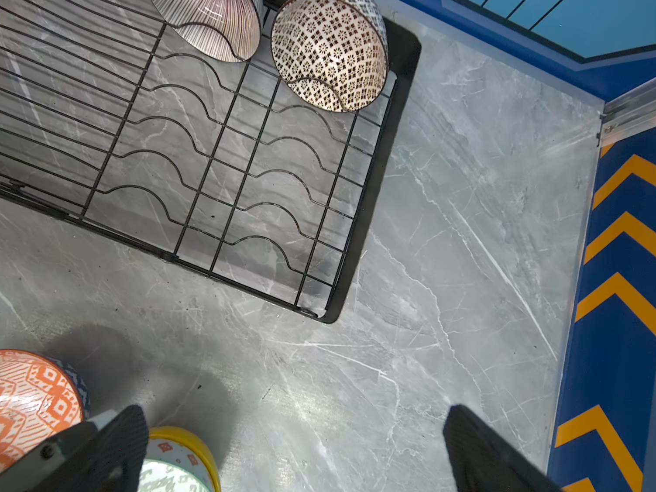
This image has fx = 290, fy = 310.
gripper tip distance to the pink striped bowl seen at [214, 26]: 36.2 centimeters
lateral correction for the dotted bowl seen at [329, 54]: 3.4 centimeters right
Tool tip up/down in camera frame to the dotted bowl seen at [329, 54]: up
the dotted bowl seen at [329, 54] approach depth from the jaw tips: 29.7 centimeters
